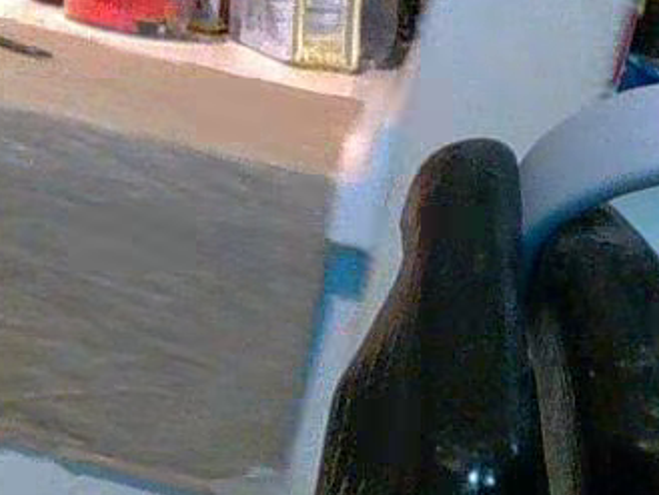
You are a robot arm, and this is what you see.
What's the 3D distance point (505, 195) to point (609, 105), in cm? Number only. 1.5
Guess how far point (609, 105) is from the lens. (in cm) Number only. 7.9
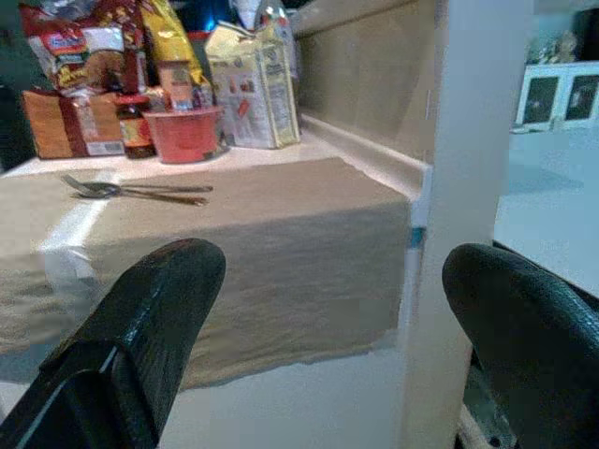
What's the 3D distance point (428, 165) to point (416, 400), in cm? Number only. 36.1
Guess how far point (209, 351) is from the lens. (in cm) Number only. 44.3
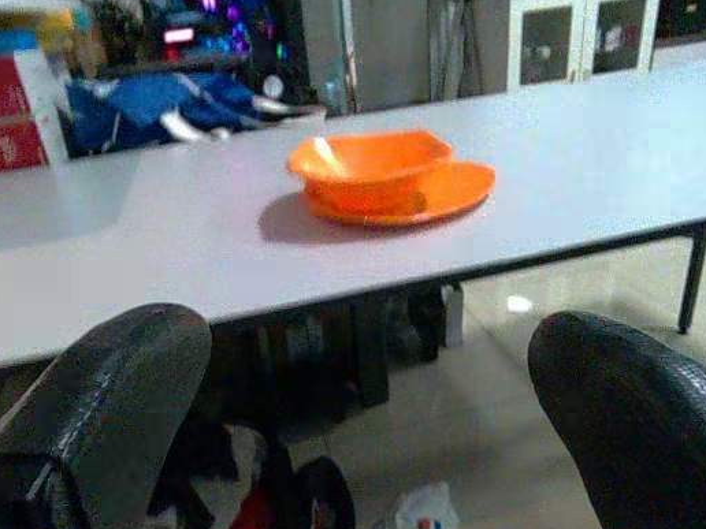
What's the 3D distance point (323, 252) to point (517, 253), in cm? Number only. 17.1
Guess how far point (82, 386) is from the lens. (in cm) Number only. 6.7
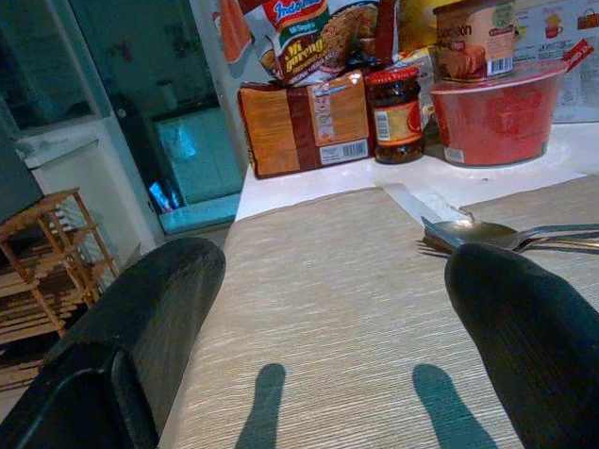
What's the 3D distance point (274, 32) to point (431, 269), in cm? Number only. 35.4
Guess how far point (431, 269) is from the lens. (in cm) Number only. 25.7
